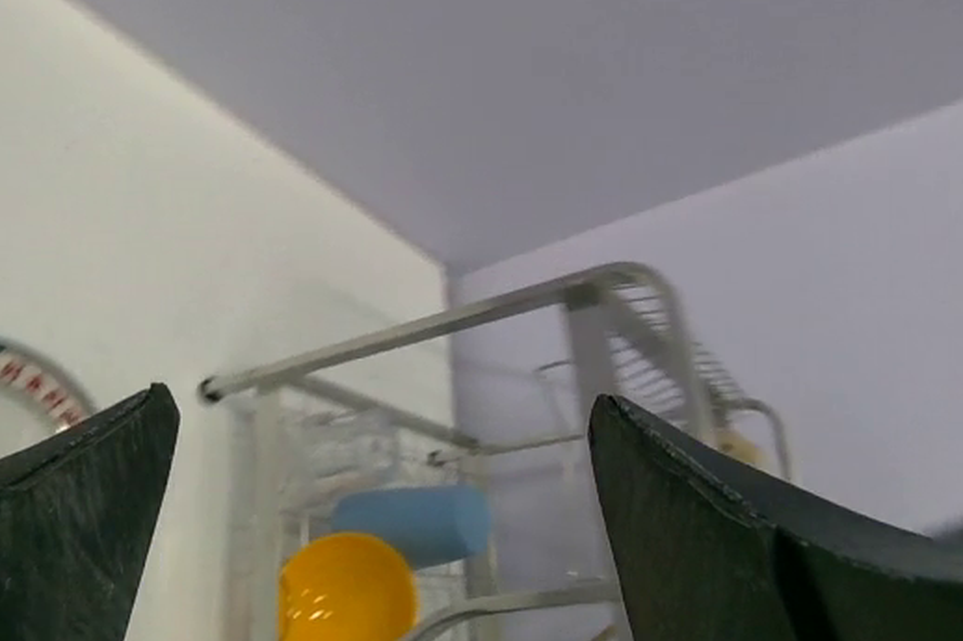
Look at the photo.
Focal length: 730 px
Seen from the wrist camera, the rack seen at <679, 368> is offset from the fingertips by 16.2 cm right.
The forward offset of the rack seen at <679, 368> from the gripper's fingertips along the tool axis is 17.0 cm.
